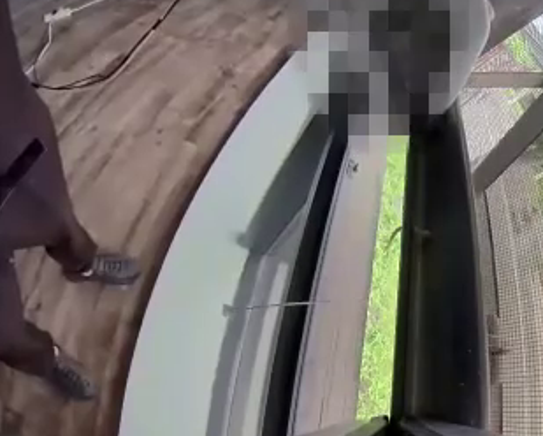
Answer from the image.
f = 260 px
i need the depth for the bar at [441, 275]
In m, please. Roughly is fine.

Depth: 0.10 metres.

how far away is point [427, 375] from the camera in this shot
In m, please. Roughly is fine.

It's 0.08 metres away.

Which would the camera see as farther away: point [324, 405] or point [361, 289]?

It would be point [361, 289].

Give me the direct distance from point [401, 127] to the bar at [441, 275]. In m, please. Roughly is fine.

About 0.11 metres.

